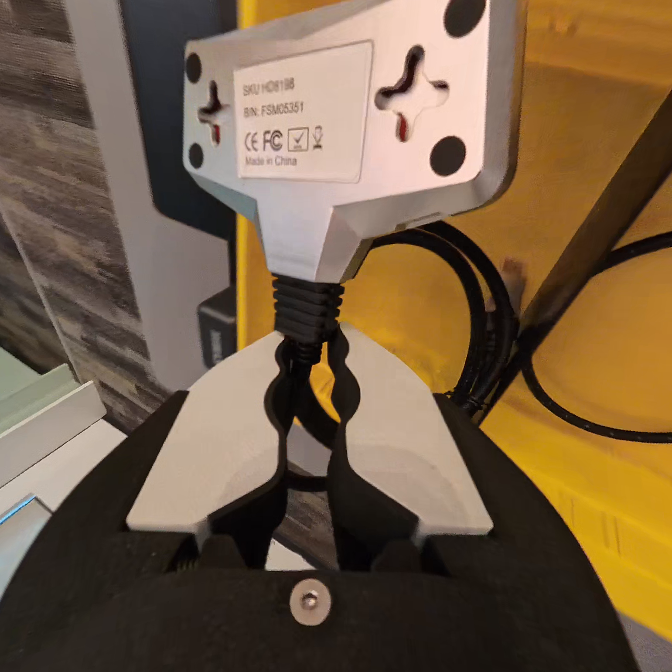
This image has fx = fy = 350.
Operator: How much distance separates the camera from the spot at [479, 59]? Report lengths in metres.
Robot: 0.070 m
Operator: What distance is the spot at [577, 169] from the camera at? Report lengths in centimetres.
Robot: 18.3 cm
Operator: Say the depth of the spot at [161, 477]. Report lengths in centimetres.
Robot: 6.7 cm
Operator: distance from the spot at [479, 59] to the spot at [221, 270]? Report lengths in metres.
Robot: 0.303 m
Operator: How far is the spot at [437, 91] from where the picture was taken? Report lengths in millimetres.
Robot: 77 mm
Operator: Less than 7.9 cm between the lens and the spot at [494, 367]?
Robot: no
